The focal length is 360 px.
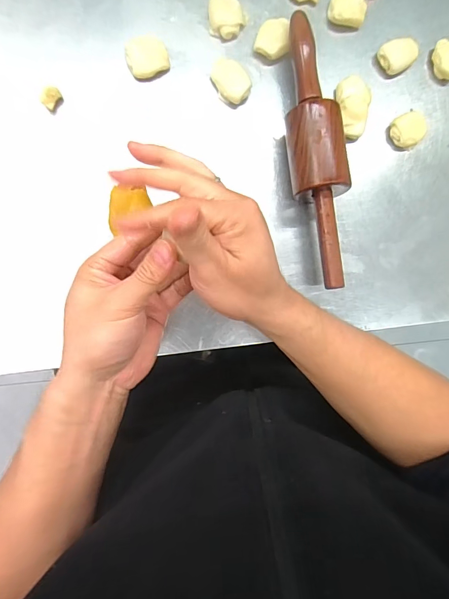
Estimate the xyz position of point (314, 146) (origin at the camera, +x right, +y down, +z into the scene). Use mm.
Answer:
(91, -154, 367)

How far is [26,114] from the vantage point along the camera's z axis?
0.404 meters

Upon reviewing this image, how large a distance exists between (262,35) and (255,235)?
0.315 meters

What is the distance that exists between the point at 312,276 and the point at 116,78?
317mm

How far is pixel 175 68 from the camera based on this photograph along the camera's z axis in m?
0.422

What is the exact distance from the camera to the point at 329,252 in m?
0.382

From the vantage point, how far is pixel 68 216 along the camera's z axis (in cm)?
44.5

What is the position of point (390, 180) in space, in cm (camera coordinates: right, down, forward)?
(20.1, -14.3, 43.6)

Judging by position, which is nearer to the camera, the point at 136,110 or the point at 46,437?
the point at 46,437

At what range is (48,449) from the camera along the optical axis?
280 mm

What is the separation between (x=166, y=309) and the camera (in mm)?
327

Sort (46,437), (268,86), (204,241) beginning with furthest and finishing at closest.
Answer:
(268,86), (46,437), (204,241)

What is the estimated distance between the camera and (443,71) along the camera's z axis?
17.28 inches

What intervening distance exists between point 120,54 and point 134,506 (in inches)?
17.85

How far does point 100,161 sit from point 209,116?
139 mm

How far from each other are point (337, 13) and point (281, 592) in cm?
54.7

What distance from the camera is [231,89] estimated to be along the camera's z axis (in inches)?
16.08

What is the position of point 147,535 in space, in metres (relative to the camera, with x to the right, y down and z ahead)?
(-0.046, 0.142, 0.219)

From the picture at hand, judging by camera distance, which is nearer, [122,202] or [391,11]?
[122,202]

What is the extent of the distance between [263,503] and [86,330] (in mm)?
164

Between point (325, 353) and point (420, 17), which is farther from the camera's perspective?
point (420, 17)

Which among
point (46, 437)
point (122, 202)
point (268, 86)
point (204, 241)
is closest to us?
point (204, 241)

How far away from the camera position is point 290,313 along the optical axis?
278 millimetres
